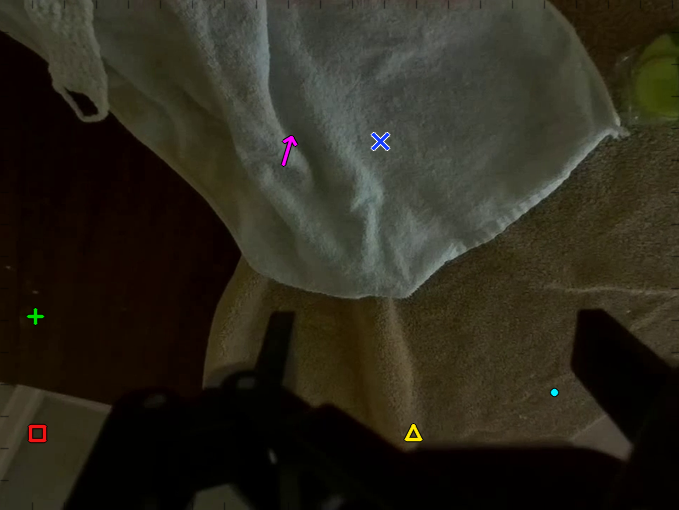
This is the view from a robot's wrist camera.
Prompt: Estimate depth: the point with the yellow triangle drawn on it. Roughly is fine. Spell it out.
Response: Seven hundred forty-three millimetres

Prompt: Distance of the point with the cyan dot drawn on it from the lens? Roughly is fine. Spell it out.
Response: Six hundred ninety-five millimetres

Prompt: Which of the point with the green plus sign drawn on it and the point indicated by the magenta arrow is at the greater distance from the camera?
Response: The point with the green plus sign drawn on it

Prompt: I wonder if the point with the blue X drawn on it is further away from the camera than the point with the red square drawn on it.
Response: No

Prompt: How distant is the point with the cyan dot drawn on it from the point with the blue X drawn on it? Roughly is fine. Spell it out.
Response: Four hundred sixty-one millimetres

